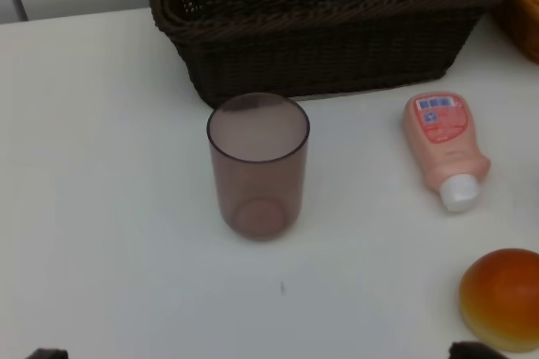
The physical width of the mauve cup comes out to 6.3 centimetres.
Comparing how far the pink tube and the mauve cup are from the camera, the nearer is the mauve cup.
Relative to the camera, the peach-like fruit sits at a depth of 35.0 centimetres.
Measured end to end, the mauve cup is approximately 10.7 centimetres.
